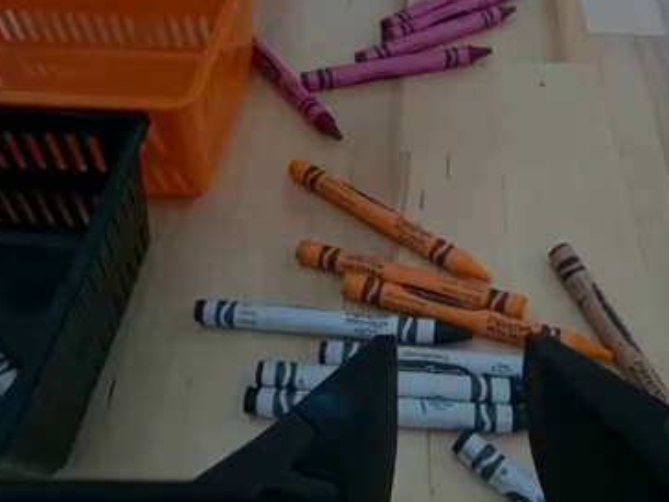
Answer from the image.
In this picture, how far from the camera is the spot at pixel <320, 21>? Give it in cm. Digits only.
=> 31.3
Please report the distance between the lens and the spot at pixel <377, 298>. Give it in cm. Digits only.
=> 20.4
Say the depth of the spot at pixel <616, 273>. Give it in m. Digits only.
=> 0.207
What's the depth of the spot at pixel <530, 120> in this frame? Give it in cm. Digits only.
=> 25.8
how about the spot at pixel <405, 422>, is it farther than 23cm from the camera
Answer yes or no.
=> No.
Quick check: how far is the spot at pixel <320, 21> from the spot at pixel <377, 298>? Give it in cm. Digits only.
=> 17.5
